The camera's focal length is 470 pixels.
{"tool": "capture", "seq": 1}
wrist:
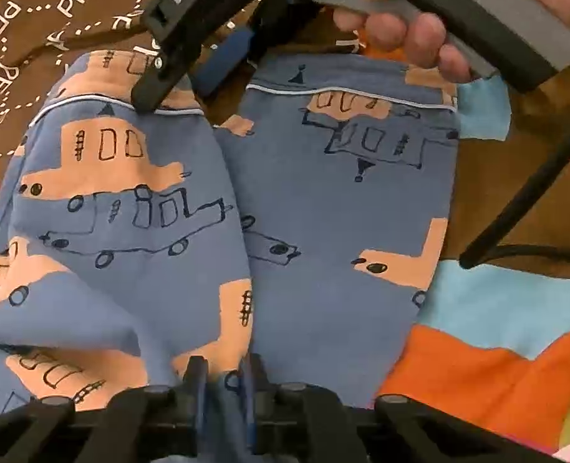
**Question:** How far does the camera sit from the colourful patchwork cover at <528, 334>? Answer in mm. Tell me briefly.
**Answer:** Depth: 143 mm.

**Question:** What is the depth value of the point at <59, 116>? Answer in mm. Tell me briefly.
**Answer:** Estimated at 200 mm.

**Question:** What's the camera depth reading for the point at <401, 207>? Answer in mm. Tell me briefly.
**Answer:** The camera is 195 mm from the point at <401, 207>.

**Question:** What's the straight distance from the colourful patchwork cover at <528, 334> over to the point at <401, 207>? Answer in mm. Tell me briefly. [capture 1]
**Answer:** Estimated: 77 mm.

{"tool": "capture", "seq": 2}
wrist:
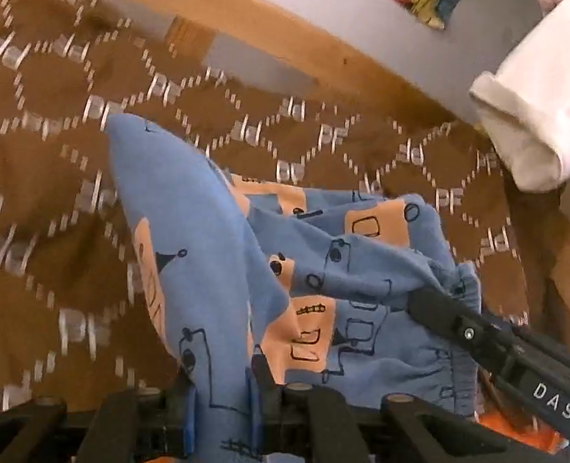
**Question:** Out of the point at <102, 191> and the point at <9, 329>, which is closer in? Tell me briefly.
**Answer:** I'd say the point at <9, 329>.

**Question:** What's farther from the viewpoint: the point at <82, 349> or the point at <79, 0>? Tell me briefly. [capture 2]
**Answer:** The point at <79, 0> sits farther back.

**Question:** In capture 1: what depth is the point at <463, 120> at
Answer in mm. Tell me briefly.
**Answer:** The depth is 229 mm.

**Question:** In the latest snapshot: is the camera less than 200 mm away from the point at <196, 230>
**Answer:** Yes.

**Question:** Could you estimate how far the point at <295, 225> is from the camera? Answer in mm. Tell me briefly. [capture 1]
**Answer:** 201 mm or so.

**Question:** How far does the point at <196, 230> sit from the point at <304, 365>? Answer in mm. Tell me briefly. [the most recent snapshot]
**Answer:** Roughly 93 mm in a straight line.

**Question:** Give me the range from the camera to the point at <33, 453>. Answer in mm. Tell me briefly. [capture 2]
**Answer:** Looks like 65 mm.

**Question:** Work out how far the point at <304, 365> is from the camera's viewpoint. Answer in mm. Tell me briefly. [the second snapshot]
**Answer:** About 207 mm.

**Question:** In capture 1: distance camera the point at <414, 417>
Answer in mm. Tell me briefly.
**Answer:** The camera is 85 mm from the point at <414, 417>.

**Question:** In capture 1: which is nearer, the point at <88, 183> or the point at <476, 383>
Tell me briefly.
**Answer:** The point at <476, 383> is in front.

